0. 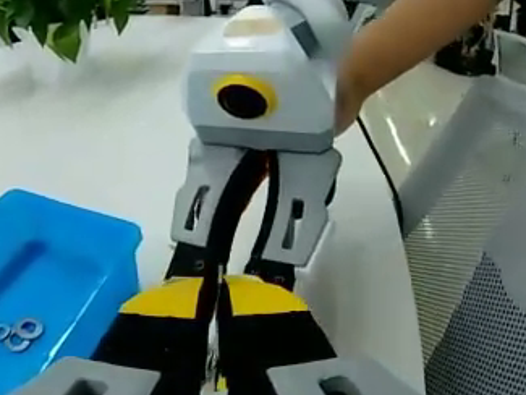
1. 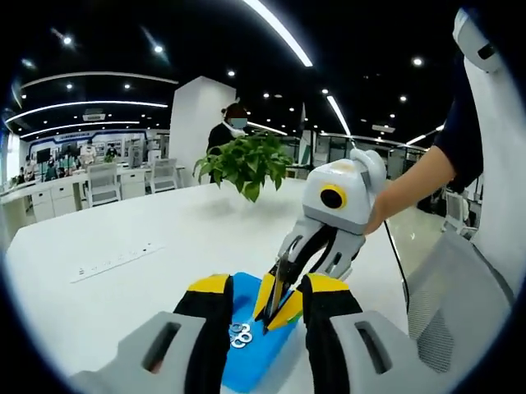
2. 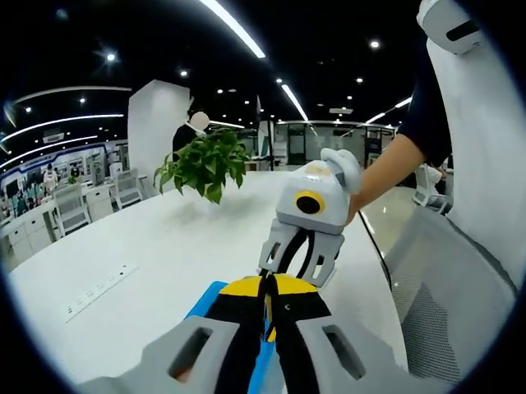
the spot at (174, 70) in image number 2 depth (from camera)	2.377m
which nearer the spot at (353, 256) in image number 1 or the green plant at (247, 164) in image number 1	the spot at (353, 256) in image number 1
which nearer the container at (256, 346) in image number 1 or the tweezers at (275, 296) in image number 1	the tweezers
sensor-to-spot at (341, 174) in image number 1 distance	0.146m
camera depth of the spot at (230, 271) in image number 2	0.352m
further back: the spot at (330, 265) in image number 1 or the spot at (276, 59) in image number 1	the spot at (276, 59) in image number 1
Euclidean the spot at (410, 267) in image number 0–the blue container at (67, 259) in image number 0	0.297m
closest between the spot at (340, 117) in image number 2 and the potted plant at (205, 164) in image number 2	the potted plant at (205, 164) in image number 2
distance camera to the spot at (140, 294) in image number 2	0.246m
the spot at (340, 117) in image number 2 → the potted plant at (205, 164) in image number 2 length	5.963m
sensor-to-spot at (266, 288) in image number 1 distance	0.151m
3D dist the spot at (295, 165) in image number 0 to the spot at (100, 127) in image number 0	0.363m
